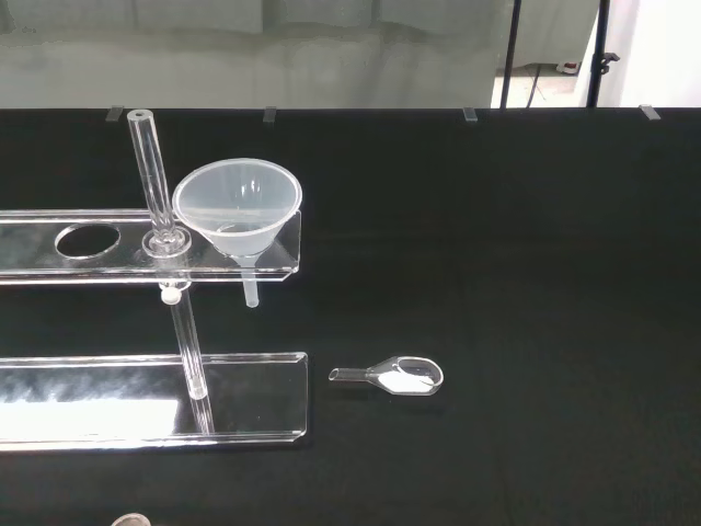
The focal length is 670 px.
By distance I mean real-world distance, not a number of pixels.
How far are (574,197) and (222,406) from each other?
20.84 inches

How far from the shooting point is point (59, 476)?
1.803 ft

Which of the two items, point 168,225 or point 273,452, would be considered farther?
point 273,452

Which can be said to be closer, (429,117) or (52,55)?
(429,117)

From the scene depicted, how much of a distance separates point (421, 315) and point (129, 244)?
0.320 m

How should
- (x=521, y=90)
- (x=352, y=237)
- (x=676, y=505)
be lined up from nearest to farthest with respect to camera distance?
(x=676, y=505)
(x=352, y=237)
(x=521, y=90)

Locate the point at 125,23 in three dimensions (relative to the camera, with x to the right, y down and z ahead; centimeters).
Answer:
(-42.9, -45.3, 127.1)

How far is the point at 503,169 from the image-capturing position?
3.018 ft

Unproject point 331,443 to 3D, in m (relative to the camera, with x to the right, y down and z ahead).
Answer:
(-0.019, 0.155, 0.578)

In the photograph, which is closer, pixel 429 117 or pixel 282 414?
pixel 282 414

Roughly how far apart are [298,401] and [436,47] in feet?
3.103

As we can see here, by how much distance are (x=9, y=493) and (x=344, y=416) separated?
277 millimetres

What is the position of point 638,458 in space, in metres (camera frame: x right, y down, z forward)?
(0.242, 0.166, 0.576)

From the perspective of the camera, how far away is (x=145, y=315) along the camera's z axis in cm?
69.1

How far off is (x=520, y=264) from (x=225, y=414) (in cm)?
37.4

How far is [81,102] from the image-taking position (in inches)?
53.91

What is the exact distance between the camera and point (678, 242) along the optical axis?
80.7 cm

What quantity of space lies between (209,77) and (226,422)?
0.936 meters

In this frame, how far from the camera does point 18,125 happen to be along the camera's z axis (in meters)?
0.979

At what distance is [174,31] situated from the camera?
4.220 feet

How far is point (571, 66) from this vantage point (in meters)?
2.675

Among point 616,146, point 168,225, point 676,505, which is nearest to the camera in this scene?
point 168,225

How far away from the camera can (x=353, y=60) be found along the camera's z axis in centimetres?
134.7
